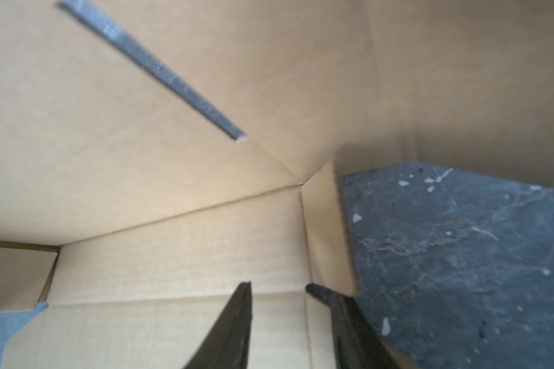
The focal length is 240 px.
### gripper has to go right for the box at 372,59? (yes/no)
yes

